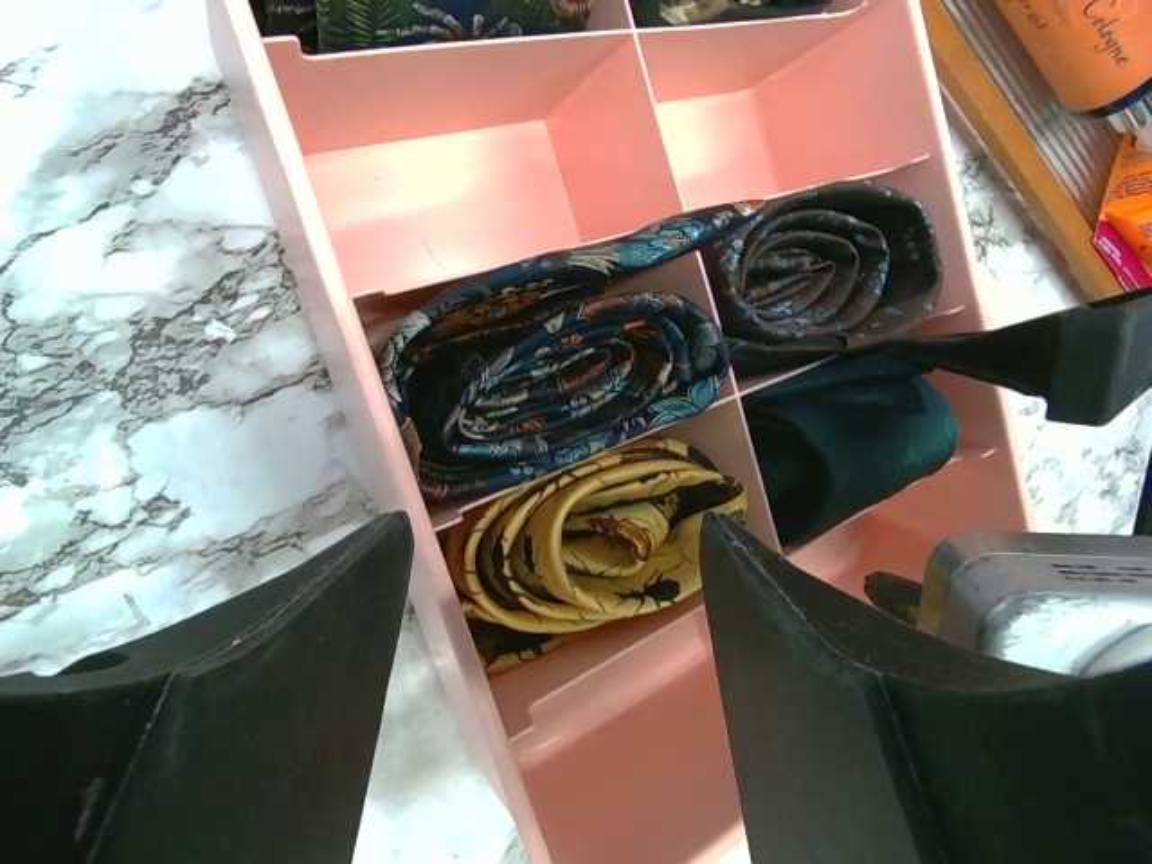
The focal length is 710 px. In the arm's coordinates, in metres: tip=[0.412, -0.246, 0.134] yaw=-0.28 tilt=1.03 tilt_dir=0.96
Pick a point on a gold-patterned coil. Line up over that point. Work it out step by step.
Gold-patterned coil: pixel (587, 540)
Spot straight below the gripper: (461, 519)
Error right in the image ≈ 0.043 m
Error up in the image ≈ -0.007 m
Image right, in the arm's axes = (cos(yaw), sin(yaw)) = (cos(-0.28), sin(-0.28)) = (0.961, -0.276)
Image up, in the arm's axes = (-sin(yaw), cos(yaw)) = (0.276, 0.961)
Move = error right × image right + error up × image up = 0.043 × (0.961, -0.276) + (-0.007) × (0.276, 0.961) = (0.039, -0.019) m
Goal = tip + move = (0.412, -0.246) + (0.039, -0.019) = (0.451, -0.265) m
Length of the move = √(0.039² + (-0.019)²) = 0.043 m
Lined up before moving (within 0.02 m)? 0.043 ≥ 0.02, so no
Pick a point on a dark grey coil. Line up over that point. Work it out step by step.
Dark grey coil: pixel (819, 270)
Spot straight below the gripper: (461, 519)
Error right in the image ≈ 0.155 m
Error up in the image ≈ 0.098 m
Image right, in the arm's axes = (cos(yaw), sin(yaw)) = (cos(-0.28), sin(-0.28)) = (0.961, -0.276)
Image up, in the arm's axes = (-sin(yaw), cos(yaw)) = (0.276, 0.961)
Move = error right × image right + error up × image up = 0.155 × (0.961, -0.276) + 0.098 × (0.276, 0.961) = (0.176, 0.051) m
Goal = tip + move = (0.412, -0.246) + (0.176, 0.051) = (0.588, -0.195) m
Length of the move = √(0.176² + 0.051²) = 0.183 m
Lined up before moving (within 0.02 m)? 0.183 ≥ 0.02, so no
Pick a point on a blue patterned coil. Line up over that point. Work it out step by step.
Blue patterned coil: pixel (540, 369)
Spot straight below the gripper: (461, 519)
Error right in the image ≈ 0.028 m
Error up in the image ≈ 0.045 m
Image right, in the arm's axes = (cos(yaw), sin(yaw)) = (cos(-0.28), sin(-0.28)) = (0.961, -0.276)
Image up, in the arm's axes = (-sin(yaw), cos(yaw)) = (0.276, 0.961)
Move = error right × image right + error up × image up = 0.028 × (0.961, -0.276) + 0.045 × (0.276, 0.961) = (0.039, 0.036) m
Goal = tip + move = (0.412, -0.246) + (0.039, 0.036) = (0.451, -0.210) m
Length of the move = √(0.039² + 0.036²) = 0.053 m
Lined up before moving (within 0.02 m)? 0.053 ≥ 0.02, so no
